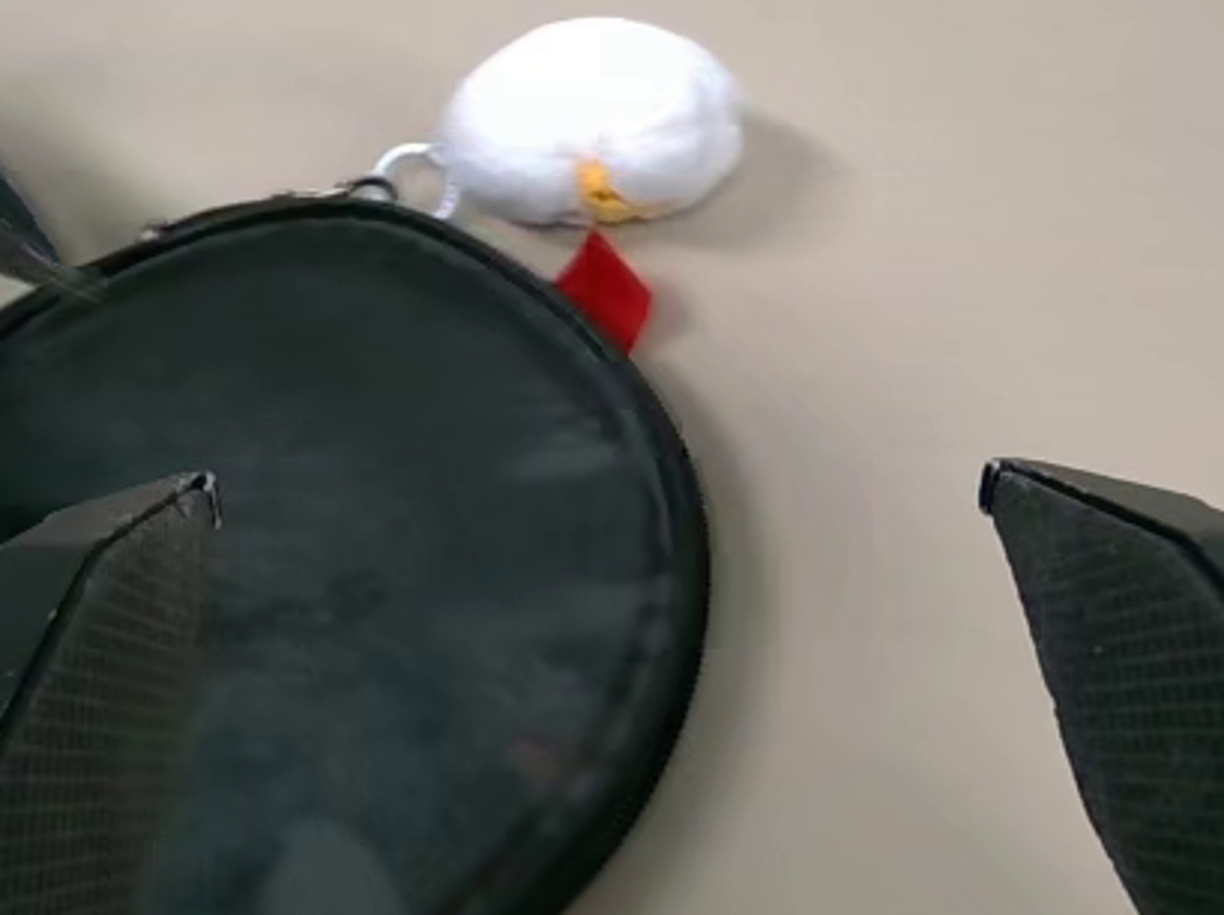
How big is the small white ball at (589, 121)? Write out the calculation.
Real span ≈ 7.0 cm
Endpoints: (444, 121), (740, 121)
Span in the image = 740 - 444 = 296 px
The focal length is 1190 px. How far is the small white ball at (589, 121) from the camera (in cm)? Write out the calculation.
Depth = focal length * real span / span in the image = 1190 * 7.0 / 296 = 28.1 cm
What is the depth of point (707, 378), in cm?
26.1
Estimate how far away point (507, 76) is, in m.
0.278
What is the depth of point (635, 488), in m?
0.225
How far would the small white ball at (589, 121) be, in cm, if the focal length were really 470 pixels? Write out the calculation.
Depth = focal length * real span / span in the image = 470 * 7.0 / 296 = 11.1 cm
